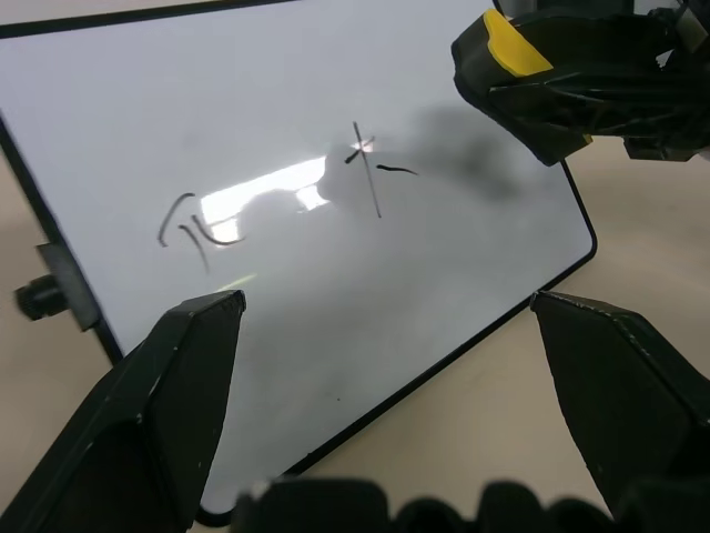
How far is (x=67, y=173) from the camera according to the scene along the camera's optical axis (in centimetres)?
15.4

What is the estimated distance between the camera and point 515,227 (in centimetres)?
26.2

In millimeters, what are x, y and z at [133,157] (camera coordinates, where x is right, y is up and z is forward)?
(-84, 42, 165)

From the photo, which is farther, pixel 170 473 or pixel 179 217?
pixel 179 217

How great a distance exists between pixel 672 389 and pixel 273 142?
170 millimetres

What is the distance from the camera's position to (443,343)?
22.4 cm

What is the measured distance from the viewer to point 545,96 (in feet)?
0.488

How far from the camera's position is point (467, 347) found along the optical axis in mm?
231

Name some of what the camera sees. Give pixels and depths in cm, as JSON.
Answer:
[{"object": "small black knob", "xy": [39, 294], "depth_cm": 13.9}]

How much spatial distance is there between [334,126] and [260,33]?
52 mm

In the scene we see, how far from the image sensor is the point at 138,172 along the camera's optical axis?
16.5 centimetres

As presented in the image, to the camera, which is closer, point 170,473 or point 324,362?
point 170,473

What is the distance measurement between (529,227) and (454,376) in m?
0.108

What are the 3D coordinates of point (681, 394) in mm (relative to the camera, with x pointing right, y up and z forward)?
(46, -18, 61)

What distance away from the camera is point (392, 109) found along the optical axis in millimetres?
226

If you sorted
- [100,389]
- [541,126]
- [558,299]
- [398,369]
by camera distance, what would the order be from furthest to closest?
[398,369] > [541,126] > [558,299] > [100,389]

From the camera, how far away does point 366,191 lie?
0.213 m

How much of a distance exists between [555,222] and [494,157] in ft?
0.205
